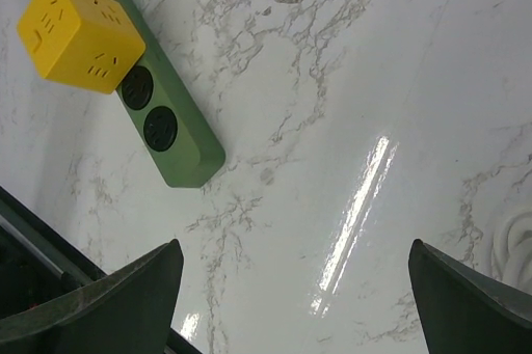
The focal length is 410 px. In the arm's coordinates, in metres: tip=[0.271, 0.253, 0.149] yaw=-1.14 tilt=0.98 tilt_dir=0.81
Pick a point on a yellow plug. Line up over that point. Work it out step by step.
Yellow plug: pixel (83, 42)
Going straight down, the gripper lands at: (394, 229)
Gap right in the picture ≈ -0.202 m
Gap up in the picture ≈ 0.136 m
Picture right, in the arm's axes = (cos(yaw), sin(yaw)) = (cos(-1.14), sin(-1.14)) = (0.418, -0.909)
Picture up, in the arm's axes = (-sin(yaw), cos(yaw)) = (0.909, 0.418)
Move = gap right · picture right + gap up · picture up = -0.202 · (0.418, -0.909) + 0.136 · (0.909, 0.418) = (0.039, 0.240) m
Goal = tip + move = (0.271, 0.253) + (0.039, 0.240) = (0.310, 0.493) m
Distance to move = √(0.039² + 0.240²) = 0.243 m
Lined up already (within 0.02 m)? 0.243 ≥ 0.02, so no
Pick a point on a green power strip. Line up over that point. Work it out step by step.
Green power strip: pixel (184, 147)
Going straight down, the gripper lands at: (394, 229)
Gap right in the picture ≈ -0.156 m
Gap up in the picture ≈ 0.062 m
Picture right, in the arm's axes = (cos(yaw), sin(yaw)) = (cos(-1.14), sin(-1.14)) = (0.418, -0.909)
Picture up, in the arm's axes = (-sin(yaw), cos(yaw)) = (0.909, 0.418)
Move = gap right · picture right + gap up · picture up = -0.156 · (0.418, -0.909) + 0.062 · (0.909, 0.418) = (-0.009, 0.168) m
Goal = tip + move = (0.271, 0.253) + (-0.009, 0.168) = (0.262, 0.421) m
Distance to move = √((-0.009)² + 0.168²) = 0.168 m
Lined up already (within 0.02 m)? 0.168 ≥ 0.02, so no
